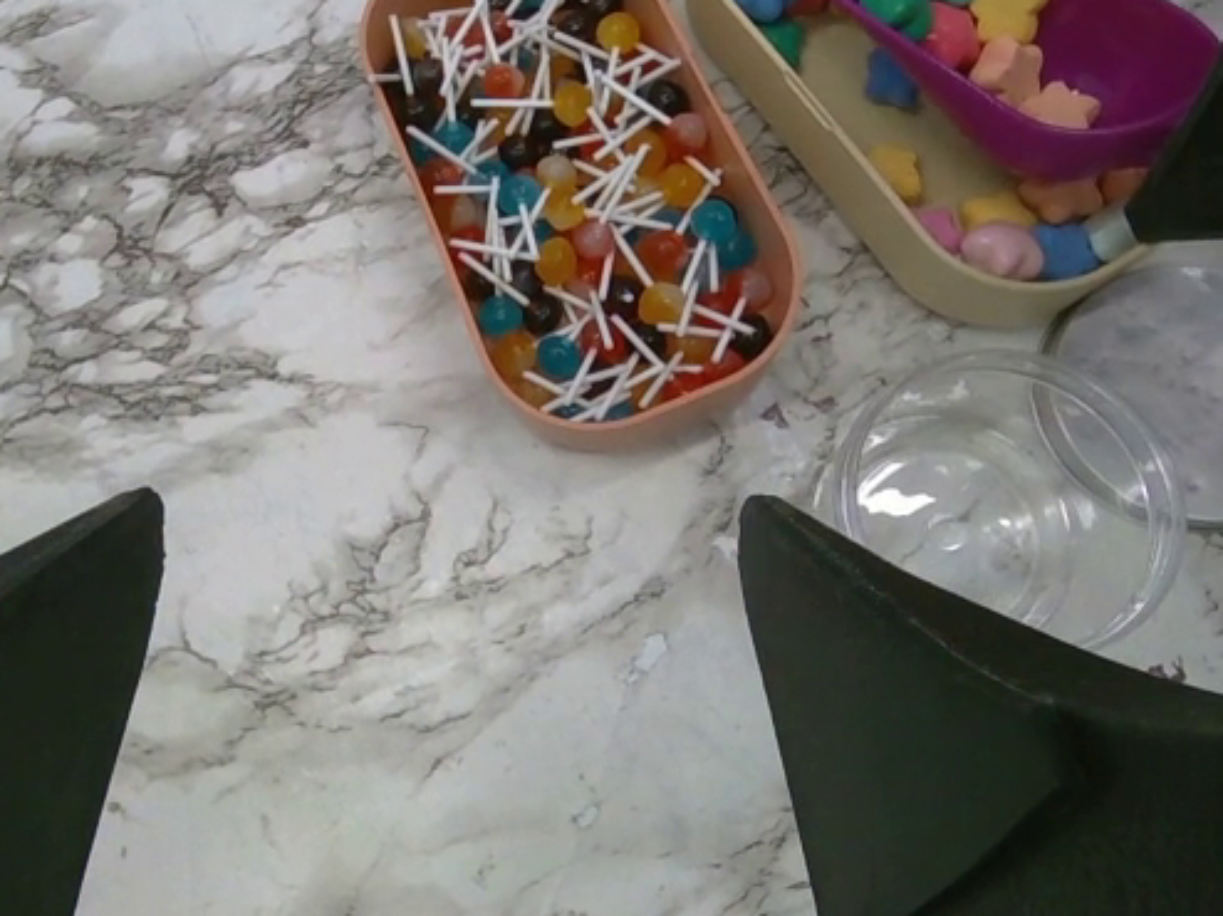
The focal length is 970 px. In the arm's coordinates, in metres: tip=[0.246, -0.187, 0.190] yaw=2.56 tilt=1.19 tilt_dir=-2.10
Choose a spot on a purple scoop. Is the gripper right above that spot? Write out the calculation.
Purple scoop: at (1120, 43)
Spot straight below the gripper: (552, 619)
Offset right in the image ≈ 0.177 m
Offset up in the image ≈ 0.157 m
Image right, in the arm's axes = (cos(yaw), sin(yaw)) = (cos(2.56), sin(2.56)) = (-0.836, 0.549)
Image up, in the arm's axes = (-sin(yaw), cos(yaw)) = (-0.549, -0.836)
Move = offset right * image right + offset up * image up = 0.177 * (-0.836, 0.549) + 0.157 * (-0.549, -0.836) = (-0.234, -0.034) m
Target = tip + move = (0.246, -0.187) + (-0.234, -0.034) = (0.012, -0.221) m
Length of the move = sqrt((-0.234)^2 + (-0.034)^2) = 0.236 m
Lined up (within 0.02 m)? 0.236 >= 0.02, so no
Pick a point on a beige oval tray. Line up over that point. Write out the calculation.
Beige oval tray: at (818, 110)
Spot straight below the gripper: (552, 619)
Offset right in the image ≈ 0.092 m
Offset up in the image ≈ 0.151 m
Image right, in the arm's axes = (cos(yaw), sin(yaw)) = (cos(2.56), sin(2.56)) = (-0.836, 0.549)
Image up, in the arm's axes = (-sin(yaw), cos(yaw)) = (-0.549, -0.836)
Move = offset right * image right + offset up * image up = 0.092 * (-0.836, 0.549) + 0.151 * (-0.549, -0.836) = (-0.160, -0.076) m
Target = tip + move = (0.246, -0.187) + (-0.160, -0.076) = (0.086, -0.263) m
Length of the move = sqrt((-0.160)^2 + (-0.076)^2) = 0.177 m
Lined up to begin with (within 0.02 m)? 0.177 >= 0.02, so no
